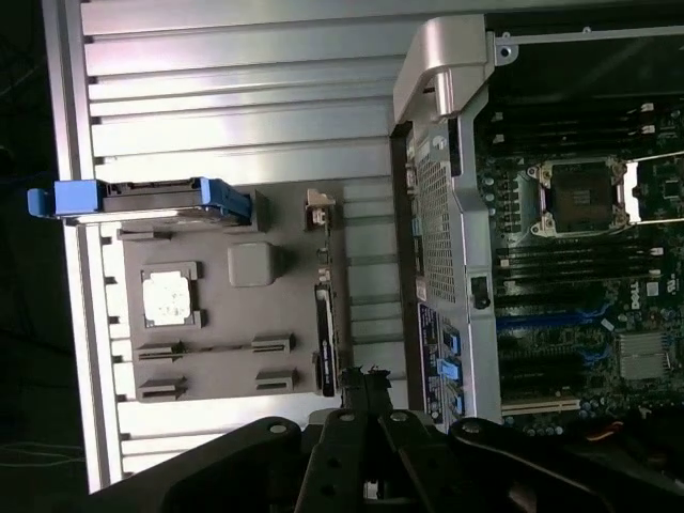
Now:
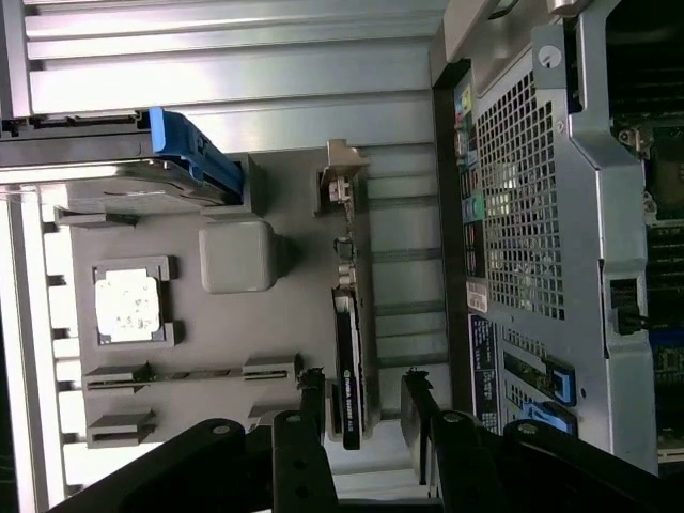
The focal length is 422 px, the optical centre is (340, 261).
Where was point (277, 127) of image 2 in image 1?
[276, 164]
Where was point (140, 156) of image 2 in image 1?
[193, 205]
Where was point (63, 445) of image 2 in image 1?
[117, 403]
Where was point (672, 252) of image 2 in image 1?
[569, 257]
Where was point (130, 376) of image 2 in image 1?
[170, 349]
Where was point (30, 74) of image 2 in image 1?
[91, 126]
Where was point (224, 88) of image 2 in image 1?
[237, 136]
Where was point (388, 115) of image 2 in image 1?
[358, 155]
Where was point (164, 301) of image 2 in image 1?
[193, 295]
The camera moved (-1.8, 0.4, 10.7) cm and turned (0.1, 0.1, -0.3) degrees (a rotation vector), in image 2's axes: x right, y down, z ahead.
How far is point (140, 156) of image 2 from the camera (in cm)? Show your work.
Same point in image 1: (193, 205)
Lens distortion: small
Corrected for the turn = (193, 205) rotated by (-0.1, -0.1, 0.3) degrees = (193, 205)
Parallax in x = 193 - 140 = 53 px
Pixels from centre = 193 - 340 = -147 px
Depth = (focal length × move right - pixels from centre × move ahead) / parallax = (422 × (-1.8) - (-147) × 10.7) / 53 = (-759.6 - (-1572.9)) / 53 = 813.3 / 53 = 15.3 cm
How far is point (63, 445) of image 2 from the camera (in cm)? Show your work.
Same point in image 1: (117, 403)
Lens distortion: small
Corrected for the turn = (117, 403) rotated by (-0.1, -0.1, 0.3) degrees = (115, 403)
Parallax in x = 115 - 63 = 52 px
Pixels from centre = 115 - 340 = -225 px
Depth = (focal length × move right - pixels from centre × move ahead) / parallax = (422 × (-1.8) - (-225) × 10.7) / 52 = (-759.6 - (-2407.5)) / 52 = 1647.9 / 52 = 31.7 cm
